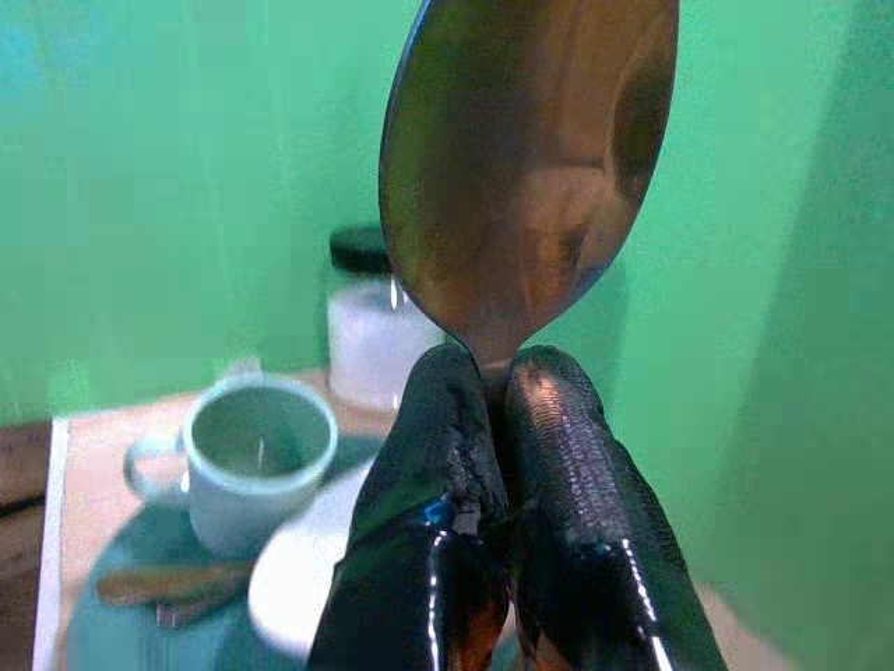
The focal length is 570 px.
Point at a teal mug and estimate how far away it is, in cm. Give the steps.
Location: (259, 436)
Edges: (192, 408), (294, 513)
Span in the image = sqrt((294 - 192)^2 + (513 - 408)^2) = 146 px
True span: about 7.7 cm
Depth = focal length * true span / span in the image = 570 * 7.7 / 146 = 30.1 cm
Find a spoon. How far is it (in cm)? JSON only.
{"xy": [528, 105], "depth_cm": 7.9}
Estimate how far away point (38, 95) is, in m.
0.38
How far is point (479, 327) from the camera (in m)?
0.09
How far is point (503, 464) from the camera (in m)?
0.08
